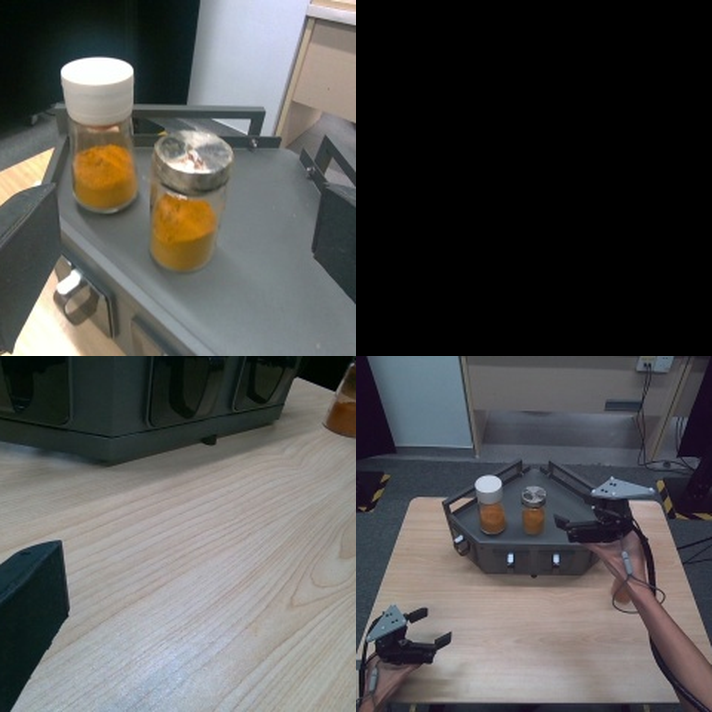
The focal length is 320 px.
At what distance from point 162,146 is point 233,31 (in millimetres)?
1594

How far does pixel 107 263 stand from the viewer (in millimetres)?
255

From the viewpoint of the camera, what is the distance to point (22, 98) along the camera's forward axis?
1.511m

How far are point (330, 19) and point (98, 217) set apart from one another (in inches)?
55.55

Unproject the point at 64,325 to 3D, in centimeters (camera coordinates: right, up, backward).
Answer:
(-13.0, -16.9, -36.1)

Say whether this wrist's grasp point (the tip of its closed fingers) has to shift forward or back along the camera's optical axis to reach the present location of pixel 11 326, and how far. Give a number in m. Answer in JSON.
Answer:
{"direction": "back", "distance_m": 0.043}

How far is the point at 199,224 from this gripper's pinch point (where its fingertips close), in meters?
0.133

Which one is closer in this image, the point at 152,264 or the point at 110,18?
the point at 152,264

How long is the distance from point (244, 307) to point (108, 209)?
0.148 metres

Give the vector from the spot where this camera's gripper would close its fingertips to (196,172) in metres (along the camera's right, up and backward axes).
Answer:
(0.009, 0.010, -0.096)

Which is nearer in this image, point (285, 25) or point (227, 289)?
point (227, 289)

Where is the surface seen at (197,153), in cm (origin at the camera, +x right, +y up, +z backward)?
(1.3, 1.7, -22.4)

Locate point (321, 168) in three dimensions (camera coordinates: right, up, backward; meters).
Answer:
(0.163, 0.011, -0.378)

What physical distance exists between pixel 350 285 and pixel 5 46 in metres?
1.587

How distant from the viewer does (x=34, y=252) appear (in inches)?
3.17

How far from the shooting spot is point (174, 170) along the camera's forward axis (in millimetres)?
212

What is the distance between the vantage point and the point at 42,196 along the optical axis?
0.085 m

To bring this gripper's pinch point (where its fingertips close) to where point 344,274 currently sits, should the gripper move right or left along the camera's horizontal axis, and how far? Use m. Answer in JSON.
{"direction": "right", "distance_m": 0.044}

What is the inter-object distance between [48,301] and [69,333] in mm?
51

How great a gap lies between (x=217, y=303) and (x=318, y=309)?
8.0 centimetres

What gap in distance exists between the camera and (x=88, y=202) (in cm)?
30.5

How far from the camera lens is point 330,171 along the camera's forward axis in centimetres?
178.7

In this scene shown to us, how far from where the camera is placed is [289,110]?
5.531ft

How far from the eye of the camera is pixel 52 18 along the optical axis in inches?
55.91

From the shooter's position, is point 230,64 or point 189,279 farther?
point 230,64
